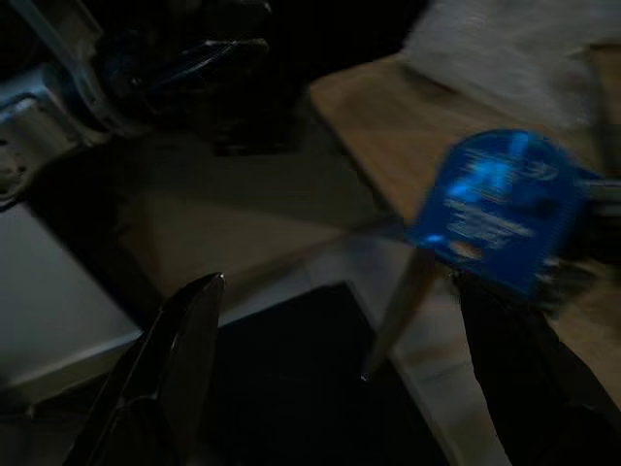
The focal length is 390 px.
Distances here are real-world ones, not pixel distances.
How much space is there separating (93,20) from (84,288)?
0.761m

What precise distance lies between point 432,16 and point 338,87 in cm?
11.5

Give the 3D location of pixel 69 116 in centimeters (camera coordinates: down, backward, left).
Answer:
(-6.2, -22.0, 13.7)

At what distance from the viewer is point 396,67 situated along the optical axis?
1.330 feet

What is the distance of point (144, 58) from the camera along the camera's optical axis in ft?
0.683

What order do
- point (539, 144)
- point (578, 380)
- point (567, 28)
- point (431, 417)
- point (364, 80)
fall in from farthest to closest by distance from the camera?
point (431, 417)
point (364, 80)
point (567, 28)
point (539, 144)
point (578, 380)

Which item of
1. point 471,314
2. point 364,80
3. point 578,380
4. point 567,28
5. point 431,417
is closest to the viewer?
point 578,380

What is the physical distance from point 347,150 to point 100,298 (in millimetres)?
773

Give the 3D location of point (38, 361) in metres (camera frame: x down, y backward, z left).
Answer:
(0.322, -0.923, 0.649)

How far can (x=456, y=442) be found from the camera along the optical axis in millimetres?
776

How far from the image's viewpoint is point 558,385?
68 mm

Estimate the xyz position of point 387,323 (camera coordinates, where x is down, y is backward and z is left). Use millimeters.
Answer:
(155, -620, -120)

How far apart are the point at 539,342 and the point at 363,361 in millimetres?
875

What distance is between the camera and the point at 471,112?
32.4 cm

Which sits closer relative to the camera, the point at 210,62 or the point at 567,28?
the point at 210,62

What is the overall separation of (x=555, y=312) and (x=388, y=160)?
0.161 meters

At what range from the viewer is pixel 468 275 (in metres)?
0.104

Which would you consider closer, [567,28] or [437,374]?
[567,28]

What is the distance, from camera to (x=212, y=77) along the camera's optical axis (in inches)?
8.08

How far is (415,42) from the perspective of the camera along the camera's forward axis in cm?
34.5

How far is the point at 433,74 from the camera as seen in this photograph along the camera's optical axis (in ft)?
1.148

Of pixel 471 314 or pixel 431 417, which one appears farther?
pixel 431 417

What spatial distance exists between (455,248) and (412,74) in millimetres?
268
